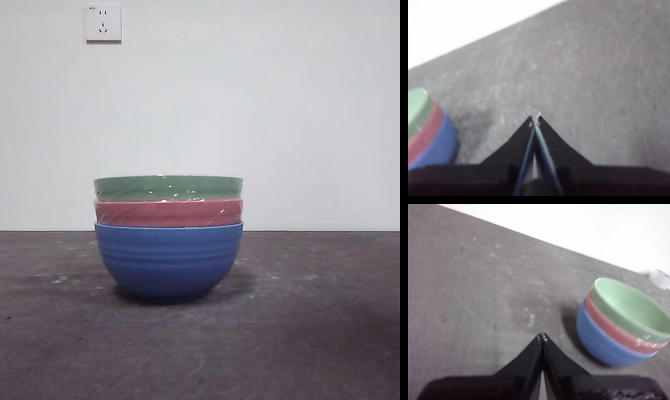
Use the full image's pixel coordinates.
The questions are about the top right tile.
1. How far ahead of the fingertips, along the approach axis, is the blue bowl at pixel 442,146? Answer in centimetres. No need to be exact.
15 centimetres
2. Along the gripper's pointing direction, would the red bowl at pixel 409,150 lie beyond a 30 centimetres advance?
no
3. left shift needed to align gripper with the red bowl at pixel 409,150?
yes
4. how far is the blue bowl at pixel 442,146 off the gripper line vertically in the hand cam
Answer in centimetres. No need to be exact.
down 14 centimetres
5. sideways offset the blue bowl at pixel 442,146 vs gripper
Answer in centimetres. No need to be exact.
left 13 centimetres
6. To center the gripper's aim on the red bowl at pixel 409,150, which vertical direction in the camera picture?
down
